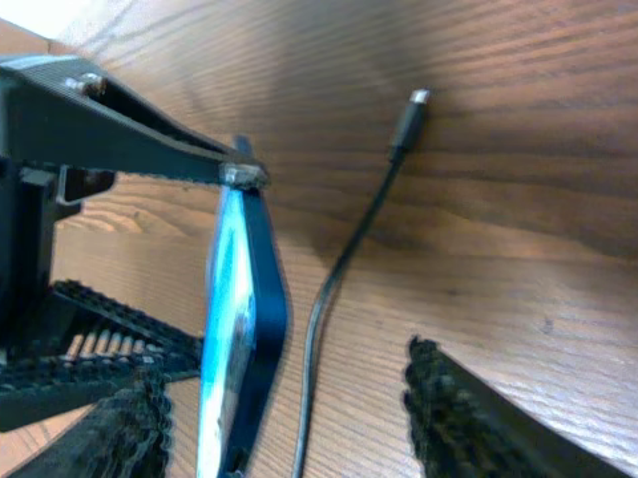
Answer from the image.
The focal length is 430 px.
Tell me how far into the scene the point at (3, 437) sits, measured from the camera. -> Depth: 0.548 m.
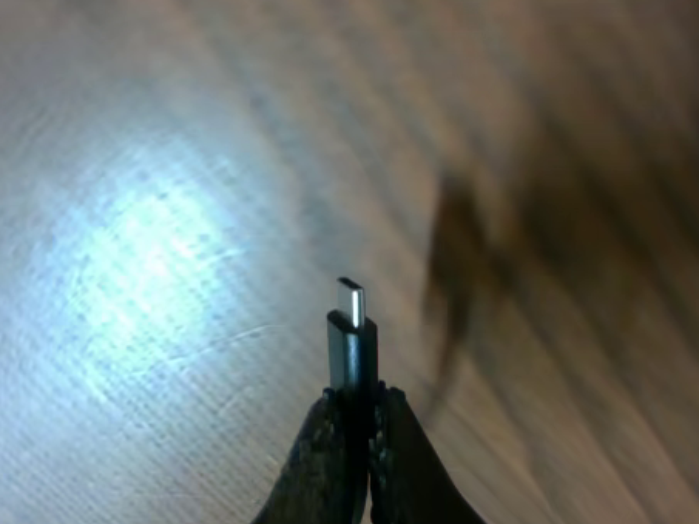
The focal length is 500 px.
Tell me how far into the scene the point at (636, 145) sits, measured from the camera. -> Depth: 0.112 m.
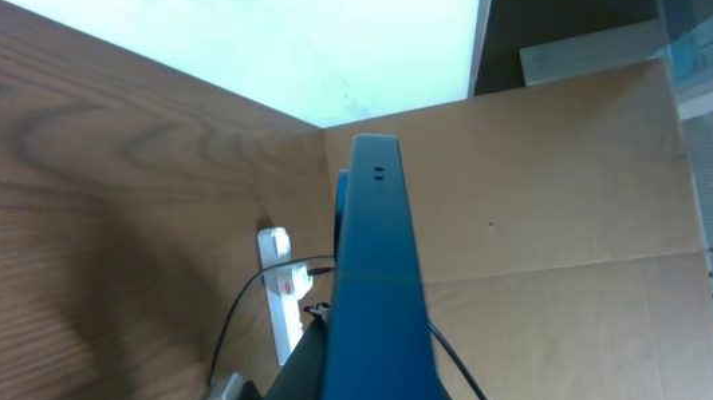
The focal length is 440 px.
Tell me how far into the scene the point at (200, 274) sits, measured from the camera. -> Depth: 0.500 m.
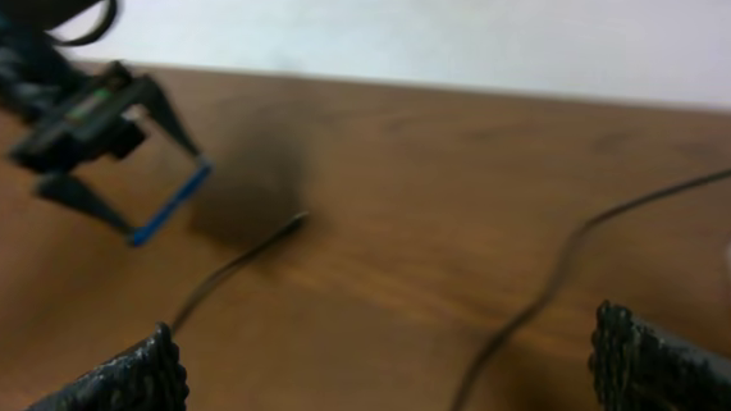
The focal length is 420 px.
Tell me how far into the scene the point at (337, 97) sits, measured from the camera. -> Depth: 0.599 m.
